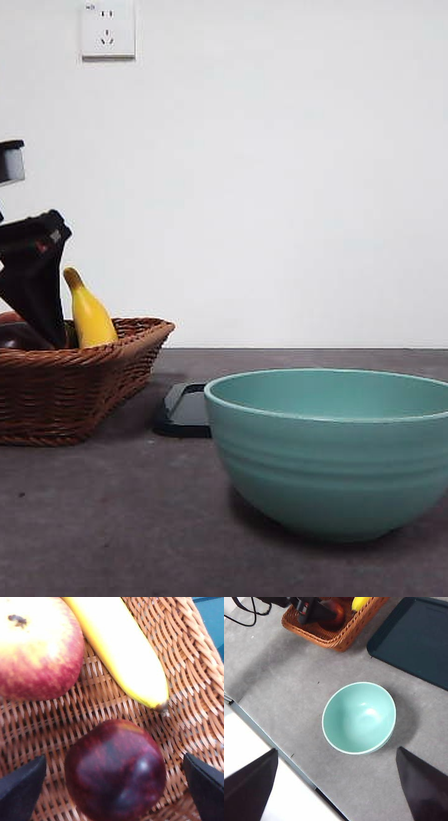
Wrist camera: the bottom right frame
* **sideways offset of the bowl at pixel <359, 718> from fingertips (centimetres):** 3.9 right
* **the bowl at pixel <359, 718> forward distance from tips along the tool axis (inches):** 10.2
